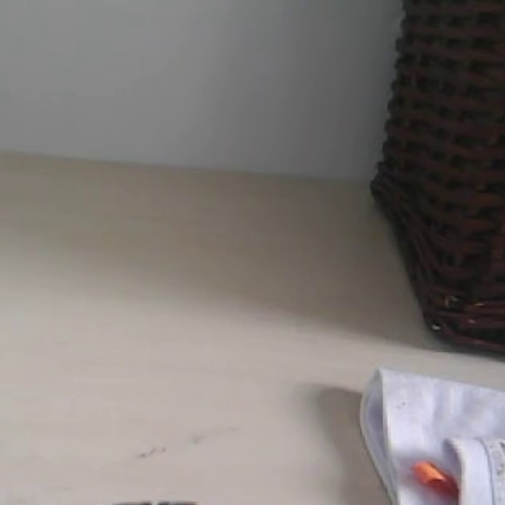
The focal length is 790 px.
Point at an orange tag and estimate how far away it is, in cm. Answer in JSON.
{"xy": [430, 475], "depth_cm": 36.2}
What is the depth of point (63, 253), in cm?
54.5
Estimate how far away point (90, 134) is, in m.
0.662
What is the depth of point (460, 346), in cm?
47.6
